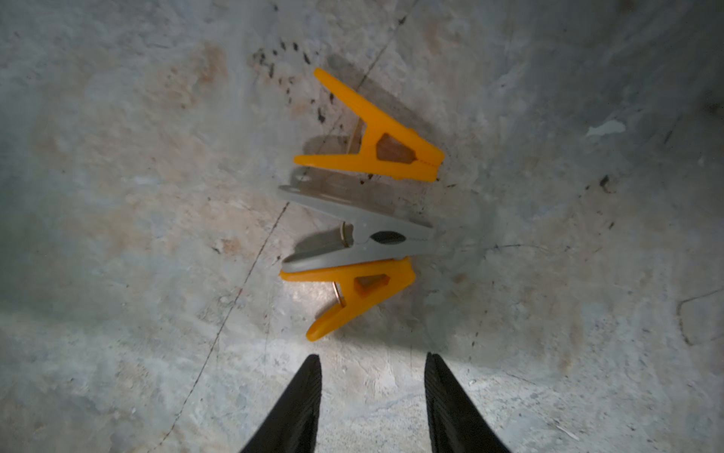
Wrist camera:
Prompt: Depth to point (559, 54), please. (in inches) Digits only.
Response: 3.1

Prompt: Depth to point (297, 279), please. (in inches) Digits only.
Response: 3.8

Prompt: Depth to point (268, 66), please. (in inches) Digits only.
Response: 3.4

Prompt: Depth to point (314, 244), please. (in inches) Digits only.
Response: 4.0

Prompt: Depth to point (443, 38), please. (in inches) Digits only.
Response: 3.2

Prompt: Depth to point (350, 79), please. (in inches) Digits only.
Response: 3.4

